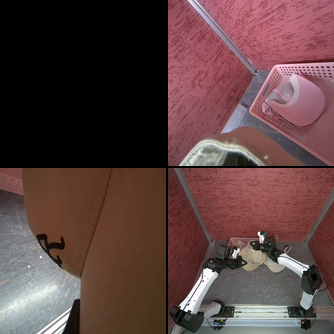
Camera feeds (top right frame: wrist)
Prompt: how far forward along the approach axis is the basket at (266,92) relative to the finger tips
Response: Approx. 12.5in.

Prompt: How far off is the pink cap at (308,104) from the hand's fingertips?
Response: Approx. 13.1in.

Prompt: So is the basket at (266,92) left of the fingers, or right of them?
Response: Right.

